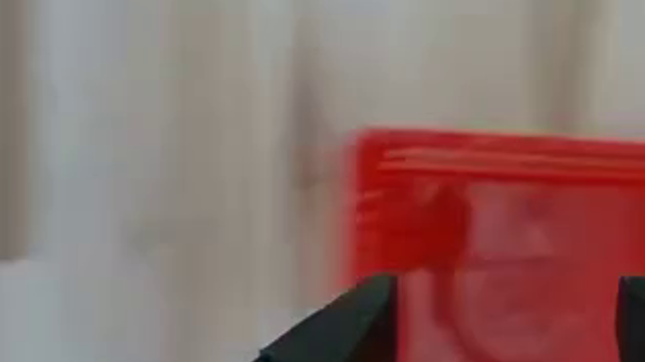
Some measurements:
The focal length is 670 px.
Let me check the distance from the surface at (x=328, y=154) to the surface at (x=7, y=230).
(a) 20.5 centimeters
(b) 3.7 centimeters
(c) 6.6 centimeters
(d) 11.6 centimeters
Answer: d
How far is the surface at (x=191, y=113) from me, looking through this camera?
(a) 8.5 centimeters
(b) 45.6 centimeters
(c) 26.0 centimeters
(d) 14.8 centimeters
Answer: c
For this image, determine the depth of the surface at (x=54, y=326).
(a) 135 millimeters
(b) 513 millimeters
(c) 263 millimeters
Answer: c
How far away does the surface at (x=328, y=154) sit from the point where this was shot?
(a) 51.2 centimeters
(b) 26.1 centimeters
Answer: b
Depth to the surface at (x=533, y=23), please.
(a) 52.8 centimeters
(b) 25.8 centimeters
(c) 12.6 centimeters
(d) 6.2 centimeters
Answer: b
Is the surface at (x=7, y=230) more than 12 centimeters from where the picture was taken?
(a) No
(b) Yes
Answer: b
